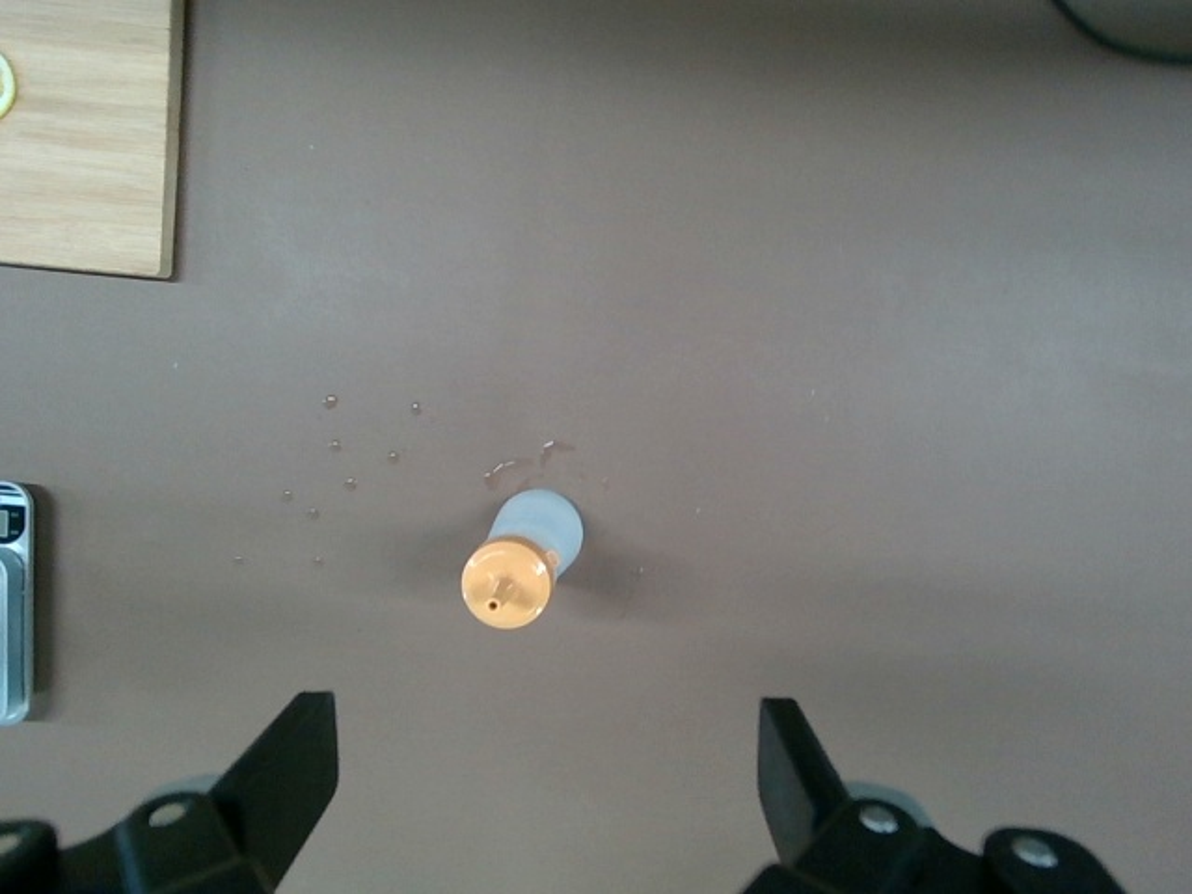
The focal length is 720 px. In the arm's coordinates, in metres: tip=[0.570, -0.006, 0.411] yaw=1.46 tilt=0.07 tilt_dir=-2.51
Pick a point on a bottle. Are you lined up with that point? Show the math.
Bottle: pixel (494, 582)
Where the gripper would land: (608, 492)
Offset right in the picture ≈ -0.062 m
Offset up in the picture ≈ -0.033 m
Picture right, in the arm's axes = (cos(yaw), sin(yaw)) = (cos(1.46), sin(1.46)) = (0.111, 0.994)
Picture up, in the arm's axes = (-sin(yaw), cos(yaw)) = (-0.994, 0.111)
Move = offset right × picture right + offset up × picture up = -0.062 × (0.111, 0.994) + (-0.033) × (-0.994, 0.111) = (0.026, -0.065) m
Goal = tip + move = (0.570, -0.006) + (0.026, -0.065) = (0.596, -0.071) m
Length of the move = √(0.026² + (-0.065)²) = 0.070 m
Lined up (within 0.02 m)? 0.070 ≥ 0.02, so no
